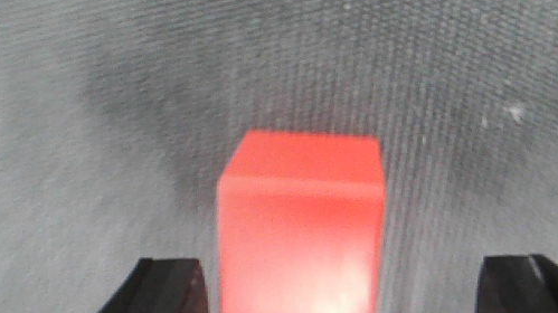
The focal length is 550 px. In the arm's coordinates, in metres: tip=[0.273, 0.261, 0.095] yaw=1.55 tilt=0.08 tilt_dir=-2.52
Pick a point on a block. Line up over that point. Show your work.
Block: pixel (300, 235)
Spot straight below the gripper: (335, 281)
Error right in the image ≈ -0.007 m
Error up in the image ≈ 0.017 m
Image right, in the arm's axes = (cos(yaw), sin(yaw)) = (cos(1.55), sin(1.55)) = (0.021, 1.000)
Image up, in the arm's axes = (-sin(yaw), cos(yaw)) = (-1.000, 0.021)
Move = error right · image right + error up · image up = -0.007 · (0.021, 1.000) + 0.017 · (-1.000, 0.021) = (-0.017, -0.007) m
Target = tip + move = (0.273, 0.261) + (-0.017, -0.007) = (0.256, 0.254) m
Distance to move = √((-0.017)² + (-0.007)²) = 0.018 m
Already lined up (within 0.02 m)? 0.018 < 0.02, so yes
